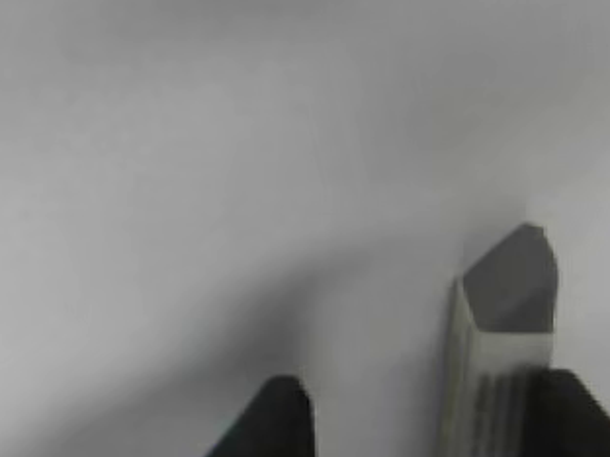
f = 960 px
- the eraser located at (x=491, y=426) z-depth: 4.4 inches
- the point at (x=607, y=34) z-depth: 4.1 inches
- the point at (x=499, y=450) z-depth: 4.5 inches
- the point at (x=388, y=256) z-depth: 4.6 inches
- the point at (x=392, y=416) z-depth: 5.0 inches
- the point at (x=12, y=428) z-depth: 5.0 inches
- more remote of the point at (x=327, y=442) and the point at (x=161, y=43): the point at (x=327, y=442)
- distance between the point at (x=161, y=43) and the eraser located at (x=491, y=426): 2.3 inches
